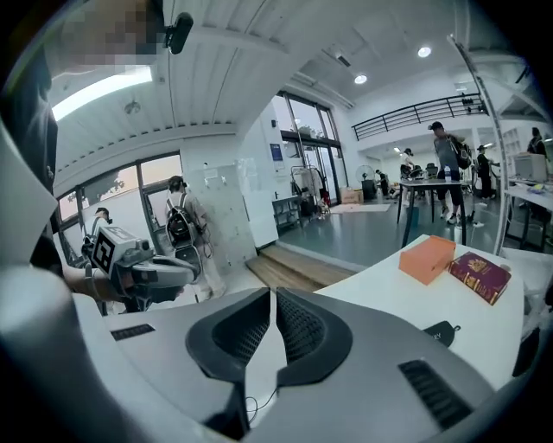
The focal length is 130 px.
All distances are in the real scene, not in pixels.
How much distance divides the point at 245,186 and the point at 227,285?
177.1cm

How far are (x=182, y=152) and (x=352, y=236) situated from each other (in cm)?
351.3

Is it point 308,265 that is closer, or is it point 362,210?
point 308,265

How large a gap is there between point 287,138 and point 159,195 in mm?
3536

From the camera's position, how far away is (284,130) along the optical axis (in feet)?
10.925

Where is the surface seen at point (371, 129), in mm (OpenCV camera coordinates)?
(4149, -3953, 4223)

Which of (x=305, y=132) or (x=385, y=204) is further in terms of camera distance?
(x=305, y=132)

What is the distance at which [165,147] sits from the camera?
80.16 inches

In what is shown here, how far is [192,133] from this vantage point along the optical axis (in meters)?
2.087

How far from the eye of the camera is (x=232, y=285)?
1844mm

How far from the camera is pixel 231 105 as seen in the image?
1874 millimetres

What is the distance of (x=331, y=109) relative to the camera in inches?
171.95

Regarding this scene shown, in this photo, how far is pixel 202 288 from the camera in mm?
1662

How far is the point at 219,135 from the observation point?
244.5 cm

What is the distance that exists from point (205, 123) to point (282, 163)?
201.4cm

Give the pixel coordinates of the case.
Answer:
(441, 333)

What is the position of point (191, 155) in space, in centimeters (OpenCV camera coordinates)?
(-169.1, -131.7, 221.3)
